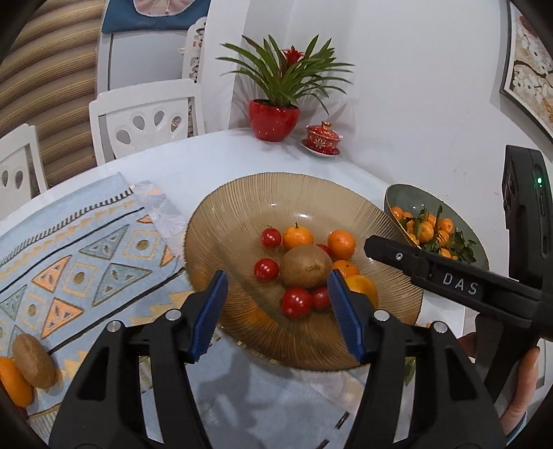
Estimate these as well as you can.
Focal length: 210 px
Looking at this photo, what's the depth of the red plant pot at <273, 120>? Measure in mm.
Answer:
551 mm
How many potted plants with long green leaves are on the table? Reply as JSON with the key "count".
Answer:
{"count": 1}
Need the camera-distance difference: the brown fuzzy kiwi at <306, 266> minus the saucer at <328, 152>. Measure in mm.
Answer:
-354 mm
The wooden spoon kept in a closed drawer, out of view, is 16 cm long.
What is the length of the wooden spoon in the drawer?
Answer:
16 cm
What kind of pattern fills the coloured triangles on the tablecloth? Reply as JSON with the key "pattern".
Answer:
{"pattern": "floral"}
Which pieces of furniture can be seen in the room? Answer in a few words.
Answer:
a table and white chairs
